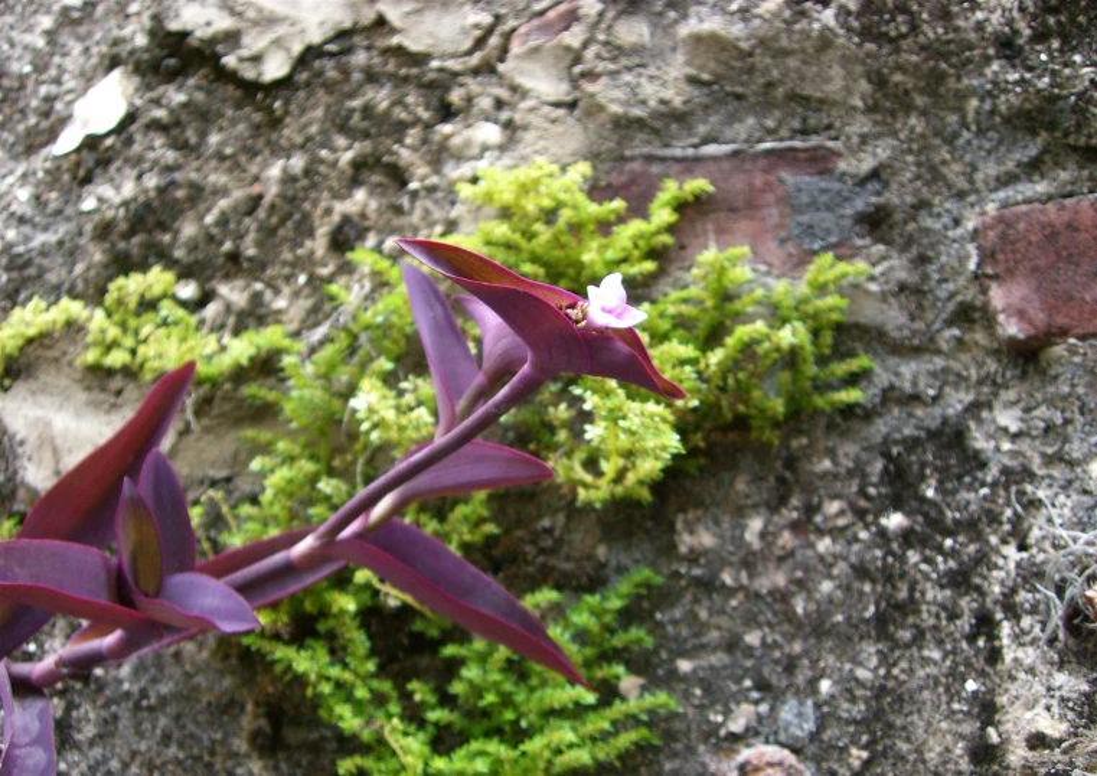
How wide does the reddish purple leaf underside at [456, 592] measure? ~2.3cm
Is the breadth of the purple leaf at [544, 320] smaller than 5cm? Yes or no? yes
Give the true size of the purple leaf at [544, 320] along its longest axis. ~10.6cm
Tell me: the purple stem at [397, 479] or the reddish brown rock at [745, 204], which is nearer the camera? the purple stem
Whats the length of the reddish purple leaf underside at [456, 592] ~11.3cm
